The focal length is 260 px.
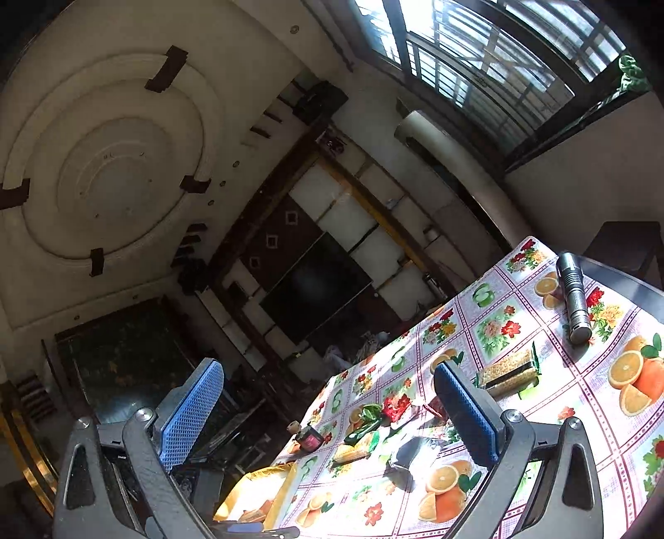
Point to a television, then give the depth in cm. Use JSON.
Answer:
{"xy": [316, 286], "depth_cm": 285.2}

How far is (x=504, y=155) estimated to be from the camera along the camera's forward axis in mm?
1493

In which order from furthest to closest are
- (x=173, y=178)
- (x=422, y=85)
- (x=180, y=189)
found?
(x=180, y=189) > (x=173, y=178) > (x=422, y=85)

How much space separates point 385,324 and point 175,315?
324.8cm

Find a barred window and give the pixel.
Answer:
(498, 54)

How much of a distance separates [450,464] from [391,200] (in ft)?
7.942

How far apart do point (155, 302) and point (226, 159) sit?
8.600 feet

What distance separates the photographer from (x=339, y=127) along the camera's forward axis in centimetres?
236.4

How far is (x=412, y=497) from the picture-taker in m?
0.226

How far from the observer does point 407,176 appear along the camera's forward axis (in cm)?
218.6

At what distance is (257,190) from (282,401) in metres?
2.455

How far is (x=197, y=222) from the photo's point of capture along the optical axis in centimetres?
314.2

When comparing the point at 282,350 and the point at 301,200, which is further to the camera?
the point at 282,350

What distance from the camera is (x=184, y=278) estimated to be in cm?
350.9

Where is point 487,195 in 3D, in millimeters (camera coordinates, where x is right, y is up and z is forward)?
(1271, 720, 1651)

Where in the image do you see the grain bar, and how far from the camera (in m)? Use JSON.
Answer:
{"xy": [508, 375], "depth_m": 0.267}

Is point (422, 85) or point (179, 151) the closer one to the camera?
point (422, 85)

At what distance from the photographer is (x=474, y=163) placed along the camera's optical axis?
5.456 feet

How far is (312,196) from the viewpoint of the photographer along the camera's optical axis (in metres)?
2.742

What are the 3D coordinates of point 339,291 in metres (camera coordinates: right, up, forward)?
(0.122, -0.061, 2.769)
